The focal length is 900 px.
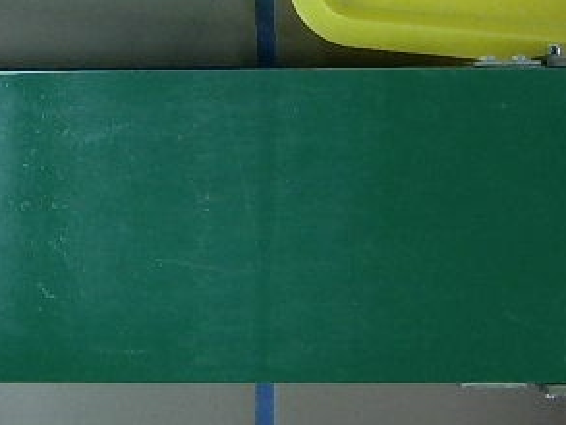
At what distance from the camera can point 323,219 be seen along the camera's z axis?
1.397ft

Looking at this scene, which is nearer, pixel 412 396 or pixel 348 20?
pixel 348 20

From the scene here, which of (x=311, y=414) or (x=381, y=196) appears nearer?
(x=381, y=196)

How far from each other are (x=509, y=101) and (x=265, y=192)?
0.12m

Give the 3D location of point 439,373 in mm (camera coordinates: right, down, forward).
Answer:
(73, 75, 437)

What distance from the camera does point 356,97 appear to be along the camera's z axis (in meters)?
0.42

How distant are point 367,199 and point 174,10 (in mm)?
150

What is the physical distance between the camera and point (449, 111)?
16.60 inches

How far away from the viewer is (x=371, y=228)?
1.402 ft

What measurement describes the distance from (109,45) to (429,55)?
0.17 m

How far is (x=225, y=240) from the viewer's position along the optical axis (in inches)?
16.74

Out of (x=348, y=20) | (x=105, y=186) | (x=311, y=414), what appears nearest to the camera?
(x=105, y=186)

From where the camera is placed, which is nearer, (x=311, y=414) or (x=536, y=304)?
(x=536, y=304)

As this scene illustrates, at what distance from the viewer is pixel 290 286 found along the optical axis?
0.43 m

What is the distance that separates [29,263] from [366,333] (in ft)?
0.53

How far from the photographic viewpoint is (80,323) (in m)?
0.43

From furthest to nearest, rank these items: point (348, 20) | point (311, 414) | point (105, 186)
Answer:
point (311, 414) → point (348, 20) → point (105, 186)

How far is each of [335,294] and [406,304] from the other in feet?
0.11

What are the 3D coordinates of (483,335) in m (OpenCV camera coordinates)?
(0.093, 0.057, 0.435)

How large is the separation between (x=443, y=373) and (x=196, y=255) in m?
0.13

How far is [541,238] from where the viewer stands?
43.1 cm

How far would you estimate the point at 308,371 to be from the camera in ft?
1.43

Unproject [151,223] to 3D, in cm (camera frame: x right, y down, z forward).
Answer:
(-6.2, 0.5, 42.3)
